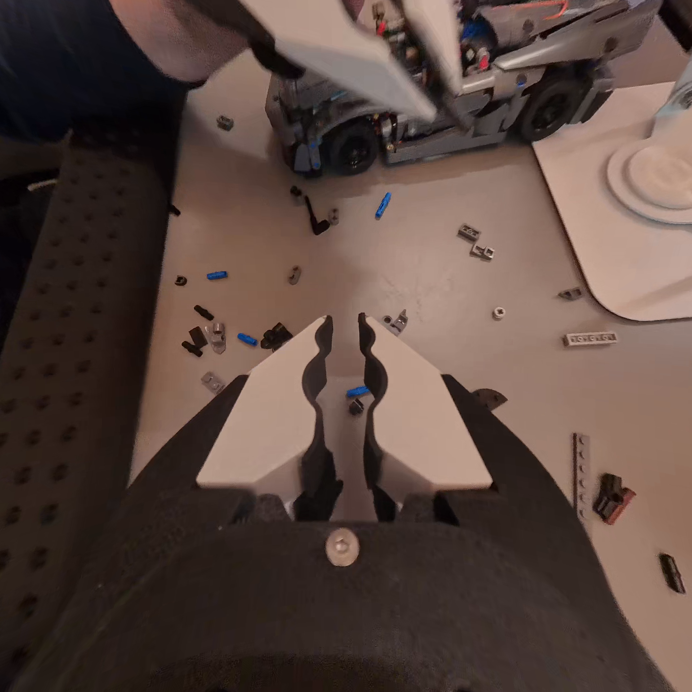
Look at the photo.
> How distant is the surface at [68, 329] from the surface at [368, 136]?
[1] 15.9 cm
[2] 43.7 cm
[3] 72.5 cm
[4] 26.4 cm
[4]
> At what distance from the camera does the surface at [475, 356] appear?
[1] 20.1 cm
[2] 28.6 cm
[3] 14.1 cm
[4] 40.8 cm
[1]
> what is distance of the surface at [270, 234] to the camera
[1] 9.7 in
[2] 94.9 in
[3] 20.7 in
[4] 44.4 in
[1]
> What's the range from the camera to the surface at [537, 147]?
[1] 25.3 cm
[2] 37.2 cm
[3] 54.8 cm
[1]
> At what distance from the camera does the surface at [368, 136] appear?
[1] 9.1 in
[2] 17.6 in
[1]
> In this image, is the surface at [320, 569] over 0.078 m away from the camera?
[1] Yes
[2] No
[2]
